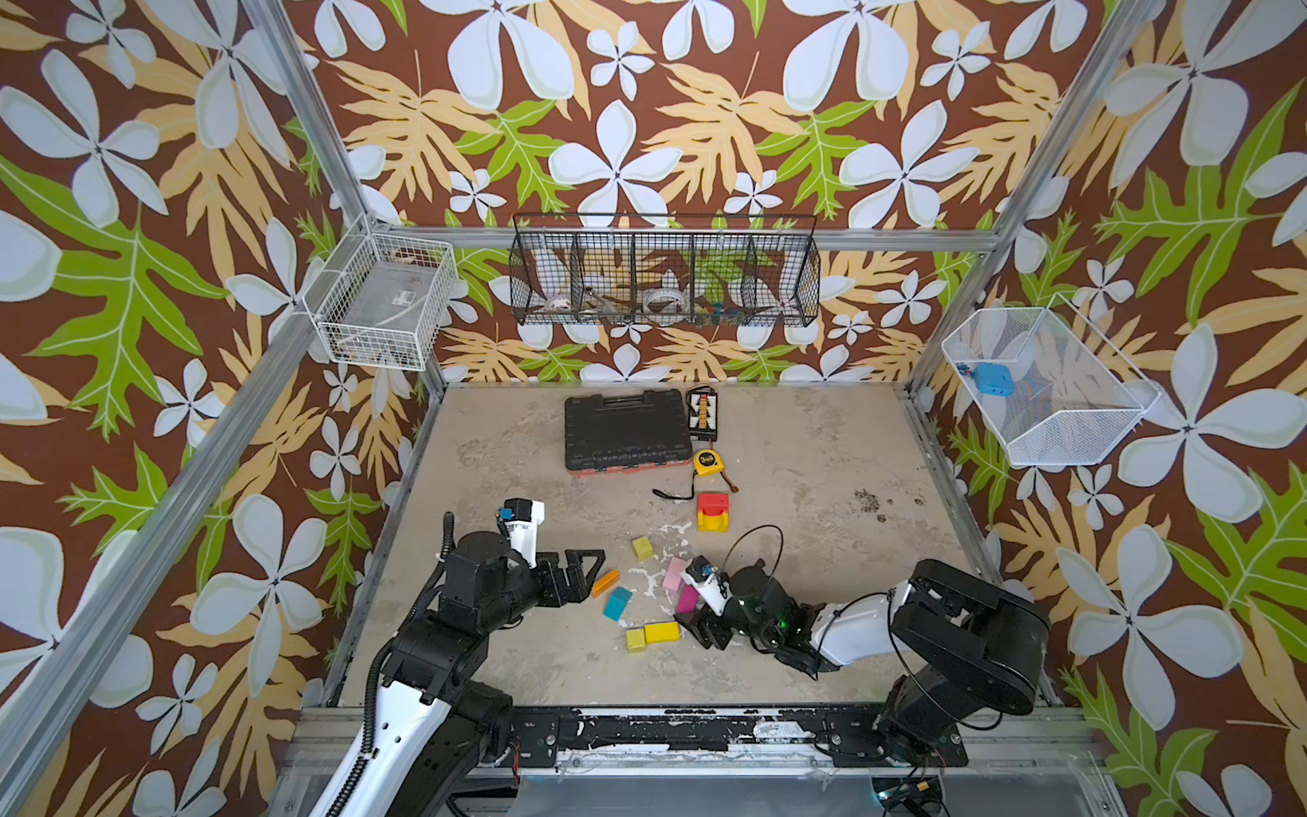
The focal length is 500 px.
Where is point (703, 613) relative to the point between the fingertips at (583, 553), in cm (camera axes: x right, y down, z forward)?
18.4, 10.5, 4.8
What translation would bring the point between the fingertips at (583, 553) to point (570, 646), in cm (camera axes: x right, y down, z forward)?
-3.7, 18.4, 11.0
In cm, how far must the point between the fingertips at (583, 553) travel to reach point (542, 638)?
22.3
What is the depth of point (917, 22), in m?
0.709
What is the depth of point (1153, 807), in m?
0.662
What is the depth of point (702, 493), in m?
1.024
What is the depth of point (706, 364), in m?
1.229
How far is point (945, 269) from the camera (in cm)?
102.4
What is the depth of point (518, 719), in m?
0.769
